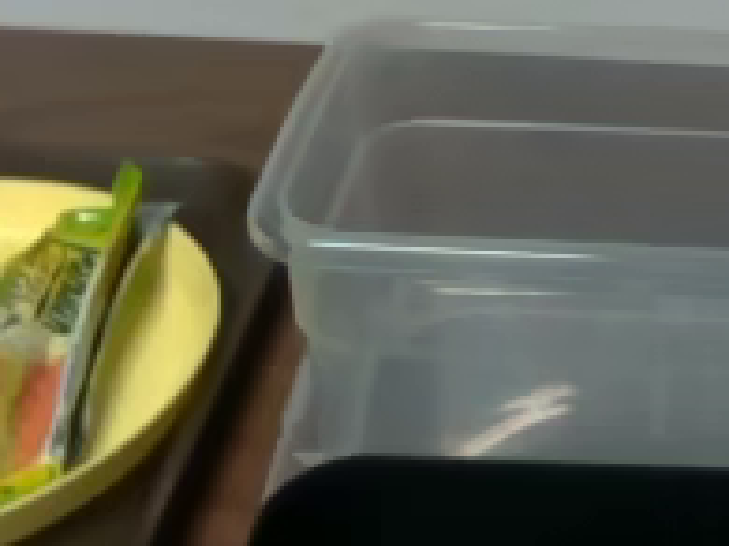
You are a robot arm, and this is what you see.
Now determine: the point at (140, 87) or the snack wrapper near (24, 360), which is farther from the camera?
point at (140, 87)
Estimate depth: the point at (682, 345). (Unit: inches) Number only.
11.0
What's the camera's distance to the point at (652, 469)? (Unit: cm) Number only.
27.9
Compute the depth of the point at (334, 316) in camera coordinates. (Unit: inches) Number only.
11.5
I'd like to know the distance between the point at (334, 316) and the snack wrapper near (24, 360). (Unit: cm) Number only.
12.2
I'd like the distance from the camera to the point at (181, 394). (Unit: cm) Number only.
36.5
